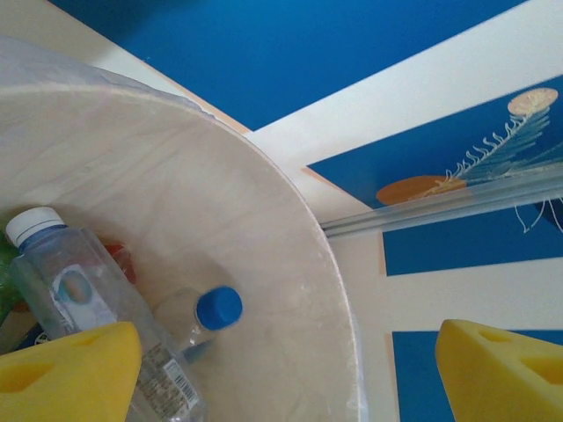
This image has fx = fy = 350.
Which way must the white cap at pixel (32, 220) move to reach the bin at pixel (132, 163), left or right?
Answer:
right
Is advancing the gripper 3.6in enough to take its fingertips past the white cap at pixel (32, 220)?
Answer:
nope
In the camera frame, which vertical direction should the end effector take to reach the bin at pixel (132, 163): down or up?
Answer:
up
